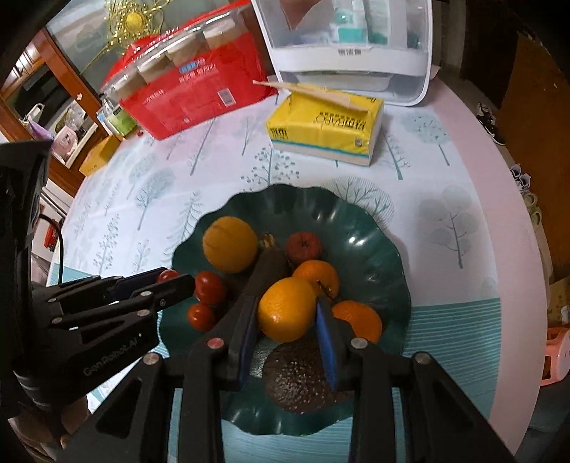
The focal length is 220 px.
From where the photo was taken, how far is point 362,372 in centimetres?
6.3

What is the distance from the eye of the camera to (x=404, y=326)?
0.14 metres

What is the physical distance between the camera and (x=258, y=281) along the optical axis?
175 mm

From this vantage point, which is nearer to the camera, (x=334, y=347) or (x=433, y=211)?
(x=334, y=347)

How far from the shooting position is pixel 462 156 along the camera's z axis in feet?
0.69

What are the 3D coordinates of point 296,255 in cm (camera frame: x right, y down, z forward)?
(0.9, 0.9, 18.1)

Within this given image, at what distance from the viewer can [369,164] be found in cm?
23.0

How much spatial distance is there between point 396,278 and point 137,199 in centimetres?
41.5

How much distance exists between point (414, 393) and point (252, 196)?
216mm

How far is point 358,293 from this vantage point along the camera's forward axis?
0.582ft

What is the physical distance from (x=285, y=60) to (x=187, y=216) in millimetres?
268

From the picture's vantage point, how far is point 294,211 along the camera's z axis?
0.22 meters

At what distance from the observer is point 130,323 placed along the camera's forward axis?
0.252 feet

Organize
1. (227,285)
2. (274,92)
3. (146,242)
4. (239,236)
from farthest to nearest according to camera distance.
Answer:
(274,92) > (146,242) > (227,285) > (239,236)

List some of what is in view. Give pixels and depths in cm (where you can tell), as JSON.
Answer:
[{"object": "large yellow fruit", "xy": [230, 244], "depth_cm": 17.9}, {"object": "small reddish-brown fruit", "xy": [304, 246], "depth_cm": 18.3}, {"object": "dark green plate", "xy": [371, 228], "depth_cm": 18.1}, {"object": "yellow tissue pack", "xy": [326, 125], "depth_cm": 21.1}, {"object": "red package", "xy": [200, 89], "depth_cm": 29.3}, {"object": "white storage case", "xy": [356, 53]}]

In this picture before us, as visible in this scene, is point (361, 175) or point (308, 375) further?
point (361, 175)

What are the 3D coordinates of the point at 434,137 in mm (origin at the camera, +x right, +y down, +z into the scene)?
(215, -156, 233)

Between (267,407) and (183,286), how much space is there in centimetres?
12.6
